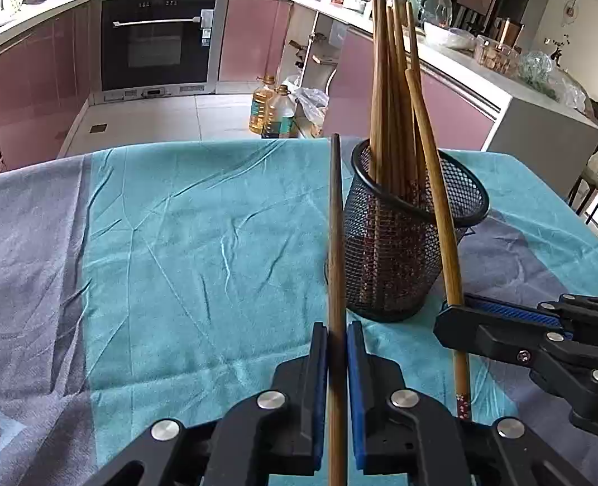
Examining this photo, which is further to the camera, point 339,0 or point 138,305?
point 339,0

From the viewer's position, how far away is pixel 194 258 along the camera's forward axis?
0.780 ft

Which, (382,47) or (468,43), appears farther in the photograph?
(468,43)

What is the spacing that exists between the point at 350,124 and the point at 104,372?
123.8 cm

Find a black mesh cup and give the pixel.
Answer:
(407,241)

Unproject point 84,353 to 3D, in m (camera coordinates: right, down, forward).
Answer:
(-0.130, 0.064, 0.169)

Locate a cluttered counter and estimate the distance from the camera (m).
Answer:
(488, 51), 0.756 m

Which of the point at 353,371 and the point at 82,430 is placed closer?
the point at 353,371

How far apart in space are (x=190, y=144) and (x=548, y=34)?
5059mm

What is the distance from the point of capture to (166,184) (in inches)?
11.27

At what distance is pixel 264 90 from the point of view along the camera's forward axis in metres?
1.741

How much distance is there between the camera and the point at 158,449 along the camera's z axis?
0.060 m

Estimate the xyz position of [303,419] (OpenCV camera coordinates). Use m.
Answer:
(0.000, 0.042, 0.074)

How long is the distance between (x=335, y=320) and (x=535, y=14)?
16.682 feet

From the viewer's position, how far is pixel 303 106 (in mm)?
1627

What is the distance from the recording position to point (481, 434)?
6.5 cm

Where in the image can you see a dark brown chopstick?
(334, 230)

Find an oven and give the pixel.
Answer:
[159,40]

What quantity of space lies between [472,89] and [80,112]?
2.112 meters

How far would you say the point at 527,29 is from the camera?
3.086 metres

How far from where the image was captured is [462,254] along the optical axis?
290 millimetres
